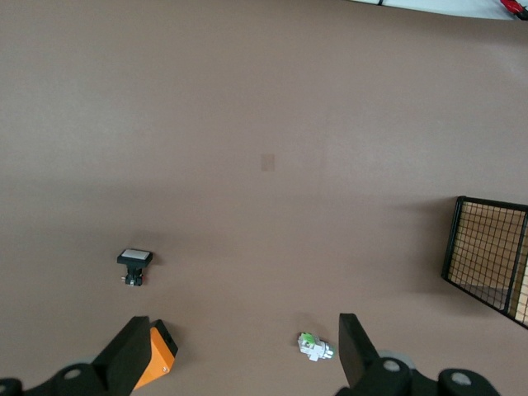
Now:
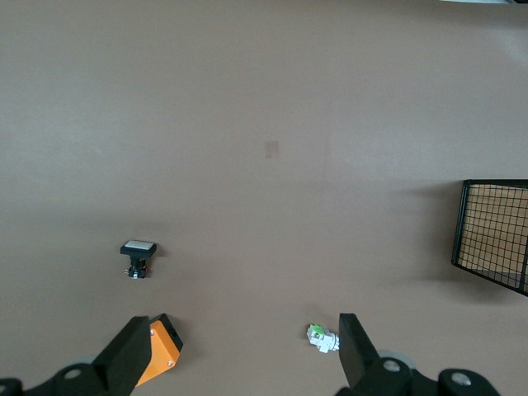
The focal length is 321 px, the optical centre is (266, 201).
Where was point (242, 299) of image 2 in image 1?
[236, 307]
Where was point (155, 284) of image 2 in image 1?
[151, 291]
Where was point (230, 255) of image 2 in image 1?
[225, 265]
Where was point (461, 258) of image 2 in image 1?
[451, 273]
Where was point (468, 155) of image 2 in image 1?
[463, 172]
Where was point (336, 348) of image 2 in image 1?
[325, 356]
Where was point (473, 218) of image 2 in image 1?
[464, 235]
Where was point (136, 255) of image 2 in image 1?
[133, 264]
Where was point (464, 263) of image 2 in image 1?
[453, 278]
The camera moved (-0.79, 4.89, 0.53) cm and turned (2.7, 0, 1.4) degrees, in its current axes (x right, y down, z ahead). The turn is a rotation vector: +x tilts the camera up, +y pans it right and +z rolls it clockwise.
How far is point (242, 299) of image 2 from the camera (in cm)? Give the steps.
Match in image 1: (236, 307)
Lens distortion: small
With the camera's turn undone = (236, 307) rotated by (-2.7, 0, -1.4) degrees = (238, 325)
Shift in y = 325 − 299 = 26 px
Pixels from centre = 325 − 201 = 124 px
Depth = (focal length × move down − pixels from centre × move ahead) ÷ shift = (321 × 4.89 − 124 × 0.53) ÷ 26 = (1569.69 − 65.72) ÷ 26 = 1503.97 ÷ 26 = 57.8 cm
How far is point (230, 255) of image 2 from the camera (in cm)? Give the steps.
Match in image 1: (225, 265)
Lens distortion: small
With the camera's turn undone = (225, 265) rotated by (-2.7, 0, -1.4) degrees = (226, 282)
Shift in y = 282 − 255 = 27 px
Pixels from centre = 282 − 201 = 81 px
Depth = (focal length × move down − pixels from centre × move ahead) ÷ shift = (321 × 4.89 − 81 × 0.53) ÷ 27 = (1569.69 − 42.93) ÷ 27 = 1526.76 ÷ 27 = 56.5 cm
